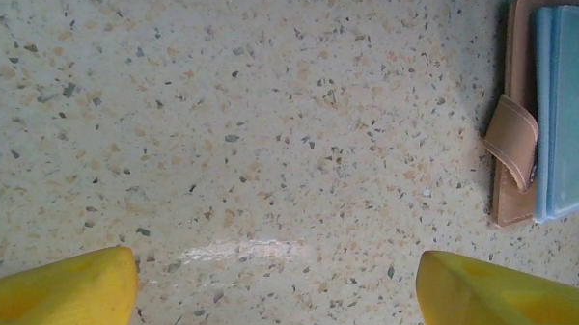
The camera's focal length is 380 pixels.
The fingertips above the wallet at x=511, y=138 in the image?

No.

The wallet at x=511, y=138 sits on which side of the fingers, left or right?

Hmm, right.

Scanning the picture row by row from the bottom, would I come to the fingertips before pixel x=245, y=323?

No.

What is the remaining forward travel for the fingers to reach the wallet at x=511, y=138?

72 millimeters or so.

